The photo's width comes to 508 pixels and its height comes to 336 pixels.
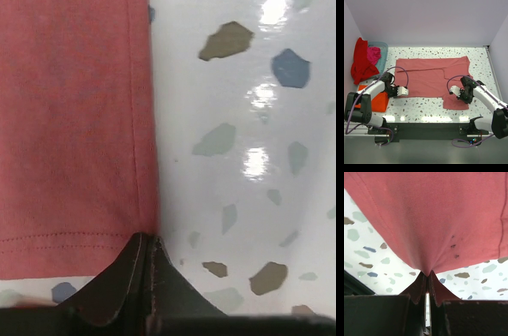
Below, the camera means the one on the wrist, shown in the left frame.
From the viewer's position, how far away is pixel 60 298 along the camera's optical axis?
16.8cm

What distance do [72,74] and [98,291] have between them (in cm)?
8.1

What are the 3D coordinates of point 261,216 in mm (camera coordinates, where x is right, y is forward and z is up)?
(41, 147, -21)

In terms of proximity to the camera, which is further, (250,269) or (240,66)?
(250,269)

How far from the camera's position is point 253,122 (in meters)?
0.13

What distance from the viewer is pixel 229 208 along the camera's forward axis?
146 mm

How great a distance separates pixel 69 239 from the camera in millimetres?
150

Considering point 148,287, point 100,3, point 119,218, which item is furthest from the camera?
point 119,218

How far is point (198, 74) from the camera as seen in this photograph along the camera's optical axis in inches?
4.93

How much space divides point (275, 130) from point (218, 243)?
5.6 centimetres

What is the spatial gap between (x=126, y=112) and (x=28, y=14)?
0.157 feet

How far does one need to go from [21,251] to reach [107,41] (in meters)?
0.10

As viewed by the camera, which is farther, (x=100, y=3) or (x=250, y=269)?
(x=250, y=269)

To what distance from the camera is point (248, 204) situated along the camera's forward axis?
145 mm

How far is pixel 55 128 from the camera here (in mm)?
133

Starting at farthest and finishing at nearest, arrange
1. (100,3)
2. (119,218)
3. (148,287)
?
(119,218), (100,3), (148,287)

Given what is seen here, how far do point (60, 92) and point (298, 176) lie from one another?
3.97 inches

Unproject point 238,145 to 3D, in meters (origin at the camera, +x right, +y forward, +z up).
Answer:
(0.028, 0.135, 0.009)

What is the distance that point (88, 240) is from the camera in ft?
0.49

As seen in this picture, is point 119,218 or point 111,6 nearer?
point 111,6

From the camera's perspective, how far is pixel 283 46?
12.1 cm

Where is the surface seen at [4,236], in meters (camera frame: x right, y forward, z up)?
(-0.075, 0.151, -0.031)
